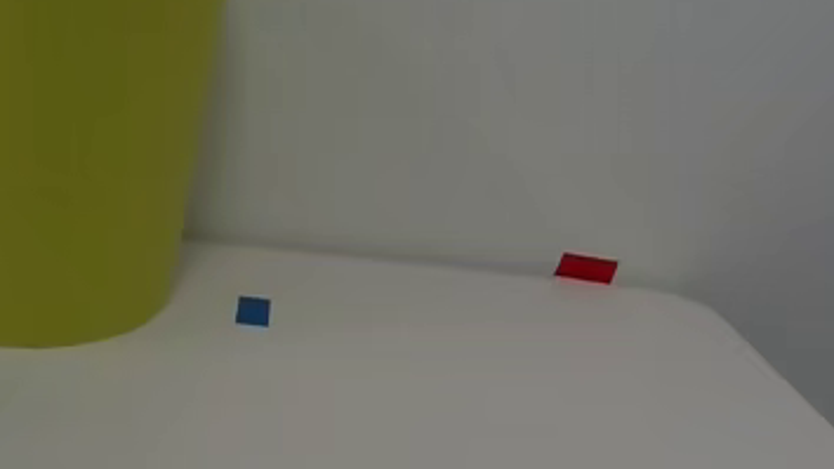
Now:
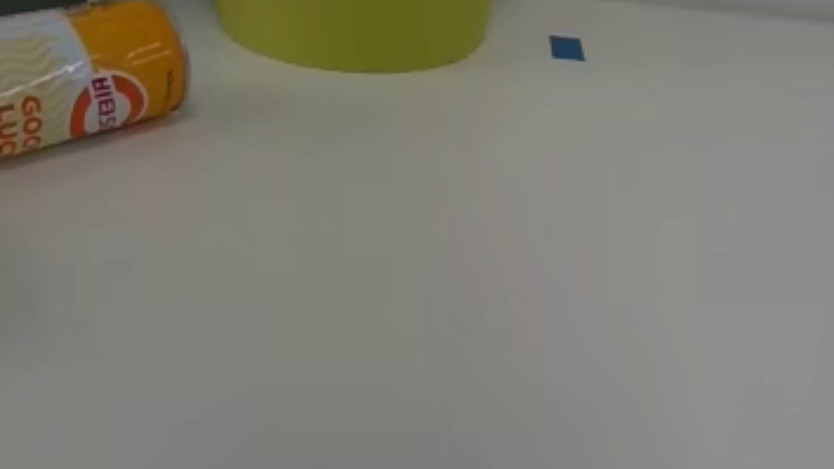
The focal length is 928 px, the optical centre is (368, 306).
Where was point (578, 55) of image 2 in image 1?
[264, 321]
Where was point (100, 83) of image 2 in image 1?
out of view
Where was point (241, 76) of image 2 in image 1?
out of view
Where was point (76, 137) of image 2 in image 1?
out of view
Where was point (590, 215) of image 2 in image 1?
out of view
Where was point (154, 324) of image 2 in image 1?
out of view
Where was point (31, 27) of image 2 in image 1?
out of view
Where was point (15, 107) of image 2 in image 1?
out of view
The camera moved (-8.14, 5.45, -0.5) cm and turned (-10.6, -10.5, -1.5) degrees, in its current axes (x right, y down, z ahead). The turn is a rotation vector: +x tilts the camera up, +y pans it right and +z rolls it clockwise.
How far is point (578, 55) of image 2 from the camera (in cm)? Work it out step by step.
In image 1: (264, 321)
Lens distortion: small
Corrected for the turn = (264, 321) rotated by (10.6, 10.5, 1.5) degrees = (437, 147)
Disparity in x = 437 - 578 = -141 px
Pixels from centre = 437 - 368 = 69 px
Depth = (focal length × move right - pixels from centre × move ahead) / disparity = (928 × (-8.14) - 69 × (-0.5)) / (-141) = (-7553.92 - (-34.5)) / (-141) = -7519.42 / (-141) = 53.3 cm
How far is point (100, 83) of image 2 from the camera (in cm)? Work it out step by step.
In image 1: out of view, so can't triangulate
Depth ≈ 37.6 cm
